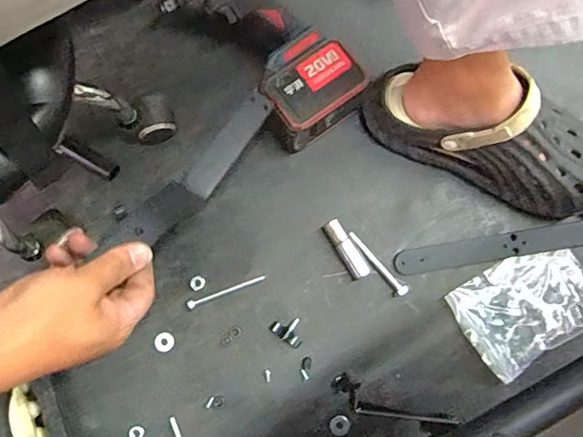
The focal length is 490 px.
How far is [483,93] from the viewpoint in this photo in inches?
20.00

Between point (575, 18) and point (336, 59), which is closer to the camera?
point (575, 18)

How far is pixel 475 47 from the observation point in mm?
439

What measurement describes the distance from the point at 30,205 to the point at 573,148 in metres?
0.655

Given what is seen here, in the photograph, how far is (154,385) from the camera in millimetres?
573

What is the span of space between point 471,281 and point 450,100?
0.726 ft

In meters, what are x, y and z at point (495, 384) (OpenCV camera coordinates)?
(0.237, 0.192, 0.568)

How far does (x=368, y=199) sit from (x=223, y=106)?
0.748ft

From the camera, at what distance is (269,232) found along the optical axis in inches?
24.12

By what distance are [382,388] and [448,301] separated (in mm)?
132

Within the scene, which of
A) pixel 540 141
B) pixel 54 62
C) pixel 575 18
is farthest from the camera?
pixel 540 141

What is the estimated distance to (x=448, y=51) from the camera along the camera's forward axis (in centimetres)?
45.2

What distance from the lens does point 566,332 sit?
1.916 feet

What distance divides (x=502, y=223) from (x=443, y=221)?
72 mm

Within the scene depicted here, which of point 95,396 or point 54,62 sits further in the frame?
point 95,396

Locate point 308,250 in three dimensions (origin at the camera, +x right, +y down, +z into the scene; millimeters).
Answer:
(21, 40, 607)

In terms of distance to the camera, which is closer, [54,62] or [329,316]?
[54,62]

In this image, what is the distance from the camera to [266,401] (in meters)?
0.577

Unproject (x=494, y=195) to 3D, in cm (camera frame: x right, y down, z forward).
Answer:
(25.3, -2.9, 61.1)

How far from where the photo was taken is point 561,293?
23.47 inches

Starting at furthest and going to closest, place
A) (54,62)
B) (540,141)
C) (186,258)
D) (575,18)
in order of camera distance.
(186,258)
(540,141)
(54,62)
(575,18)

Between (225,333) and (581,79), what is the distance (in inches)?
22.09

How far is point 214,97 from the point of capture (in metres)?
0.655
